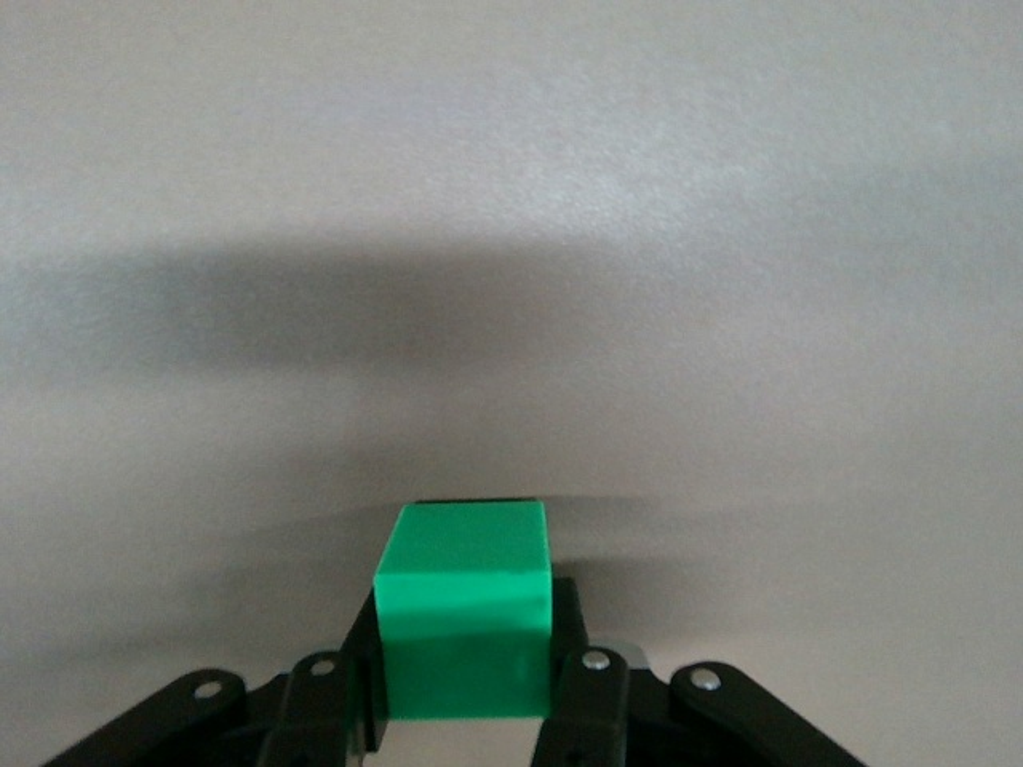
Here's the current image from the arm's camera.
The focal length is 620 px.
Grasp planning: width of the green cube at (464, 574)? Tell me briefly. I'd estimate 3.5 centimetres.
